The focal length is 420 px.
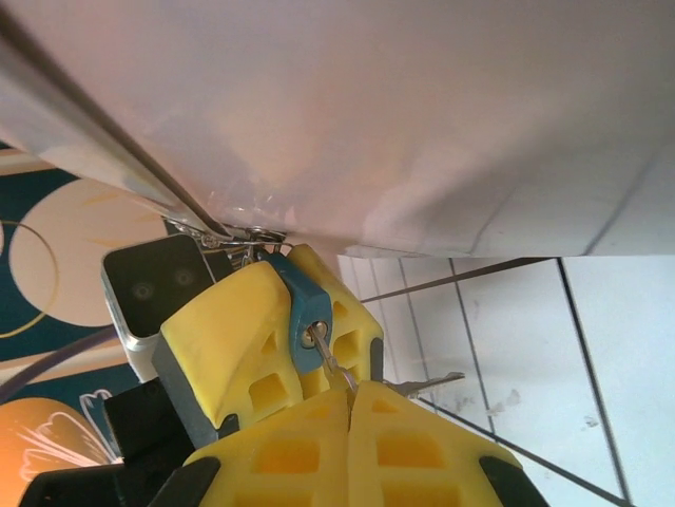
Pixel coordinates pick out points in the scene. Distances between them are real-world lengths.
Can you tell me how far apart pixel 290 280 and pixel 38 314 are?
0.746 m

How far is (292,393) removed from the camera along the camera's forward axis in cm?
11.0

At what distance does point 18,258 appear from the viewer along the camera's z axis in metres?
0.679

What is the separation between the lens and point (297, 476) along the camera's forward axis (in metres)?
0.058

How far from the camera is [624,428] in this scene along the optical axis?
0.151 metres

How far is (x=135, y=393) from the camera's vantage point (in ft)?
0.494

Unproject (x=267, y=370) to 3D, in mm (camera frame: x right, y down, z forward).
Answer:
(-17, 28, 102)

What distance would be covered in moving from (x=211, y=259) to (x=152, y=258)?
26 millimetres

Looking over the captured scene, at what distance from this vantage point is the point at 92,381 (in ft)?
2.195

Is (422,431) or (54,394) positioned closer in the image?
(422,431)

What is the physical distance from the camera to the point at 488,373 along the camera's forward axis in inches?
9.63

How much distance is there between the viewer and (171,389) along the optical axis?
125 millimetres

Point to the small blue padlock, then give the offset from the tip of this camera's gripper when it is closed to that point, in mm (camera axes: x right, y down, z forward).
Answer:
(306, 313), offset (-10, -21, 8)

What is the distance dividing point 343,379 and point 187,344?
41 mm

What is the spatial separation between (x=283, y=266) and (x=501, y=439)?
206 millimetres

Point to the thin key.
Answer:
[330, 364]

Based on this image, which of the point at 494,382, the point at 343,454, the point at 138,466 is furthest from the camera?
the point at 494,382

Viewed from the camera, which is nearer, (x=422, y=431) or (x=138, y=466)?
(x=422, y=431)

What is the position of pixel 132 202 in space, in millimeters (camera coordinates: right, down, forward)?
(-356, -97, 721)
